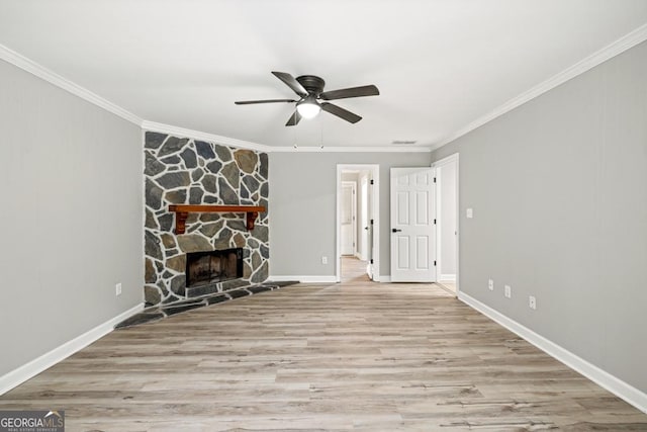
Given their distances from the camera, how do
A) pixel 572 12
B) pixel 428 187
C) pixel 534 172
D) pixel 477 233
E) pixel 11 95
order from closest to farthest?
1. pixel 572 12
2. pixel 11 95
3. pixel 534 172
4. pixel 477 233
5. pixel 428 187

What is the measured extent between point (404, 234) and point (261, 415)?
4.17m

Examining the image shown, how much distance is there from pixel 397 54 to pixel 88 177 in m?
3.06

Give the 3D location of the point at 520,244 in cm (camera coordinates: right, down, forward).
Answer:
(201, 29, 331)

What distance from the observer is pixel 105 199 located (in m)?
3.43

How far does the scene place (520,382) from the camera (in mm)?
2371

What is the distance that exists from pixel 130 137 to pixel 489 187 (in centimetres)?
438

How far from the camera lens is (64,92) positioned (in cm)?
286

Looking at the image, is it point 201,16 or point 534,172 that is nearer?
point 201,16

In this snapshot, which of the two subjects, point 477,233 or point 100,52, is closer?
point 100,52

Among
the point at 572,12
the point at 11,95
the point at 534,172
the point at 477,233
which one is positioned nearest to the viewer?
the point at 572,12

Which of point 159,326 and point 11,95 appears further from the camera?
point 159,326

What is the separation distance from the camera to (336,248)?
18.8 ft

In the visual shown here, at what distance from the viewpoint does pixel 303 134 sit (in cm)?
476

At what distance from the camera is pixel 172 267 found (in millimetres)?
4457

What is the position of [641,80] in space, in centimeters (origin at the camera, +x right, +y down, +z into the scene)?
(206, -88, 209)

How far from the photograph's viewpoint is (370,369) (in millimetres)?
2566

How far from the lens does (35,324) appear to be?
253cm

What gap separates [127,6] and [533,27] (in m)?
2.45

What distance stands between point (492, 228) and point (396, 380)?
7.56 feet

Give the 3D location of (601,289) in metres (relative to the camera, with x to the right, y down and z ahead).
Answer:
(2.04, 0.54, 2.38)

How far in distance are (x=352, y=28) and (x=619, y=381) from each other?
2976 mm

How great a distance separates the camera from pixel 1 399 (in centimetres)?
217
